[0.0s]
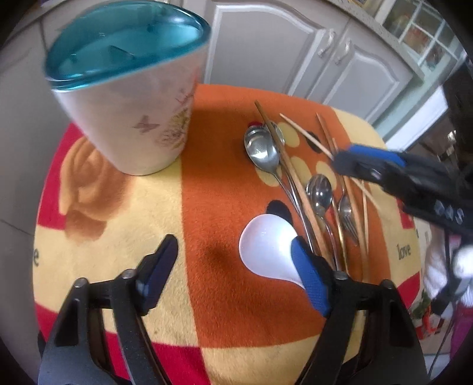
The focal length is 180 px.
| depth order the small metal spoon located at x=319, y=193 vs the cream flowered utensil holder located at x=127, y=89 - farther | The small metal spoon. |
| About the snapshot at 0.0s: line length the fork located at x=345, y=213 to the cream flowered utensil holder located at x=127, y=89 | 9.1 inches. |
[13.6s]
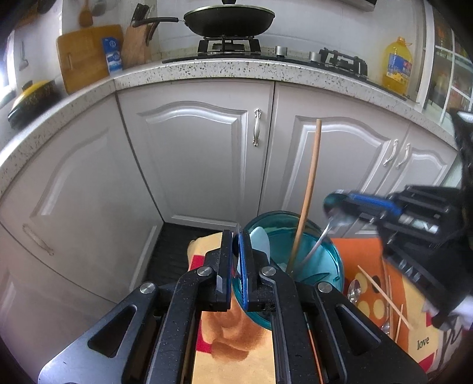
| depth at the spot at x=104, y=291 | 16.2 inches. |
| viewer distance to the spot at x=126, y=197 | 22.2 inches. |
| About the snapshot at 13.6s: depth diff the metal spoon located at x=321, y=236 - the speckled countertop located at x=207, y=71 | -6.2 inches. |
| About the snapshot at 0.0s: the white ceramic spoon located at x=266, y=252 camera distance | 6.0 inches. |
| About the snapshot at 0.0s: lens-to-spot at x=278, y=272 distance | 5.7 inches. |
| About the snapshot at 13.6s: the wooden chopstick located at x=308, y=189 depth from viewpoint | 6.6 inches. |
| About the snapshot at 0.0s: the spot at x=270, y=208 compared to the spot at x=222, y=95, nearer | The spot at x=270, y=208. |
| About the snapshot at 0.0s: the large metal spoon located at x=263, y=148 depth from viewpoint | 7.2 inches. |
